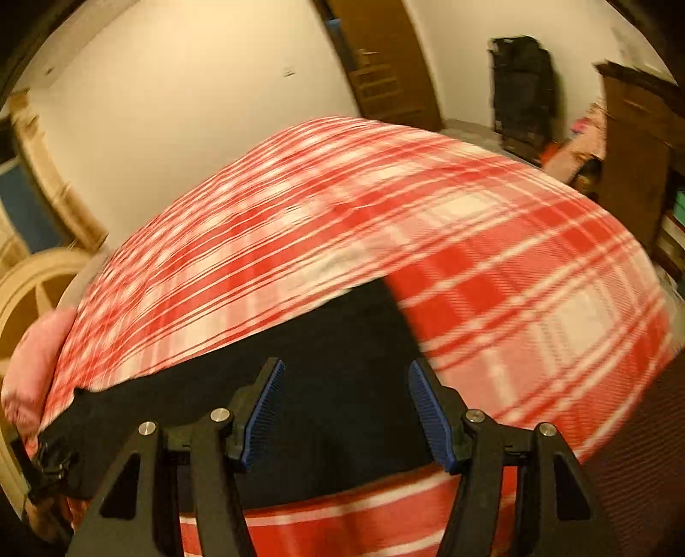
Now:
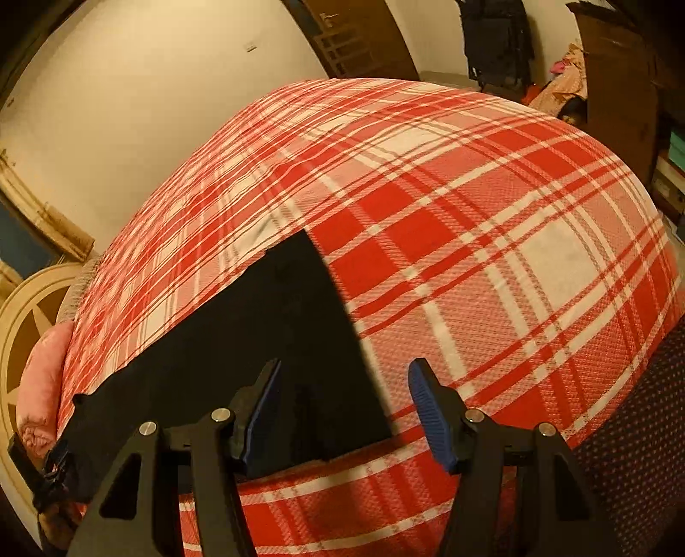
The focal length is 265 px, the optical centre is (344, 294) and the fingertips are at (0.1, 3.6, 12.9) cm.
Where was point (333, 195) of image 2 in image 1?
[401, 247]
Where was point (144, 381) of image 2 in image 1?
[181, 395]
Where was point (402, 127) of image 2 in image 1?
[457, 191]
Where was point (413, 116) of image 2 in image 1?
[465, 180]
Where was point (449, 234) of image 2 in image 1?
[502, 295]
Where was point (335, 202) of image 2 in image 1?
[404, 254]
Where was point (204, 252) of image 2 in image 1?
[258, 275]
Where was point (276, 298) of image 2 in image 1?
[353, 333]
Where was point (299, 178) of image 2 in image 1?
[361, 223]
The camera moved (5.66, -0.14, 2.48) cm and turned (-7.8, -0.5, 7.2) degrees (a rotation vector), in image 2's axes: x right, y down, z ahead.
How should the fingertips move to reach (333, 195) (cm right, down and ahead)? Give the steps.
Same point in image 1: (401, 247)
Lens distortion: small
With the camera's turn undone = (401, 247) rotated by (7.8, 0.5, -7.2) degrees = (397, 201)
Disparity in x = 397 - 333 = 64 px
Pixels from centre = 397 - 344 = 53 px
Depth = (focal length * move right - pixels from centre * move ahead) / disparity = (265 * 5.66 - 53 * 2.48) / 64 = (1499.9 - 131.44) / 64 = 1368.46 / 64 = 21.4 cm
Right of the camera: about -0.9 cm
Down from the camera: about -8.4 cm
Offset = (right, down, depth) - fingertips = (-0.9, -8.4, 21.4) - (0.1, 3.6, 12.9) = (-1.0, -12.0, 8.5) cm
Is that point where the fingertips would close? no
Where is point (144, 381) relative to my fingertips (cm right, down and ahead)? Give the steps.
Same point in image 1: (181, 395)
Lens distortion: too large to triangulate
Depth: about 20.6 cm
Right of the camera: about -21.0 cm
Down from the camera: about 9.2 cm
Offset = (right, down, depth) - fingertips = (-21.0, 9.2, 20.6) - (0.1, 3.6, 12.9) = (-21.1, 5.6, 7.7) cm
Is that point where the fingertips would close? no
